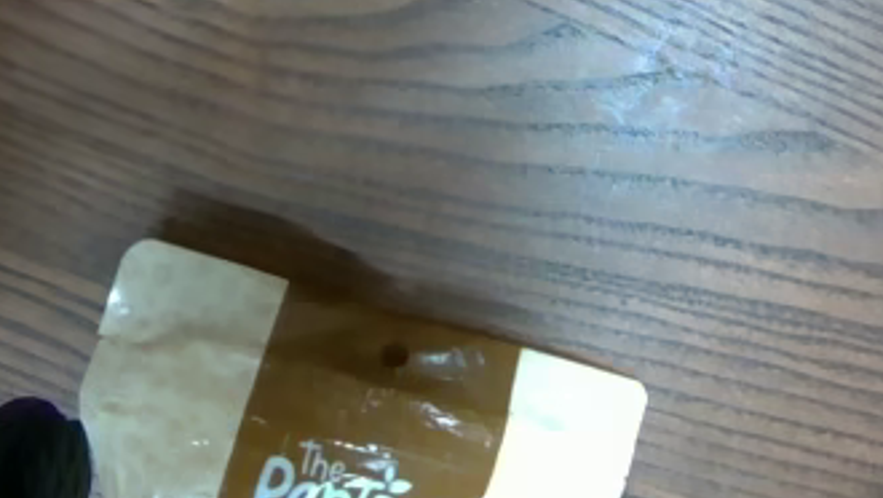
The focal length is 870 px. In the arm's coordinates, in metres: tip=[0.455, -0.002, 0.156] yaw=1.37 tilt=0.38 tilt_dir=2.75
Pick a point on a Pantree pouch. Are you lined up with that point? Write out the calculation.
Pantree pouch: at (362, 461)
Spot straight below the gripper: (441, 214)
Gap right in the picture ≈ -0.021 m
Gap up in the picture ≈ -0.060 m
Picture right, in the arm's axes = (cos(yaw), sin(yaw)) = (cos(1.37), sin(1.37)) = (0.199, 0.980)
Picture up, in the arm's axes = (-sin(yaw), cos(yaw)) = (-0.980, 0.199)
Move = gap right × picture right + gap up × picture up = -0.021 × (0.199, 0.980) + (-0.060) × (-0.980, 0.199) = (0.055, -0.033) m
Goal = tip + move = (0.455, -0.002) + (0.055, -0.033) = (0.510, -0.035) m
Length of the move = √(0.055² + (-0.033)²) = 0.064 m
Lined up (within 0.02 m)? 0.064 ≥ 0.02, so no
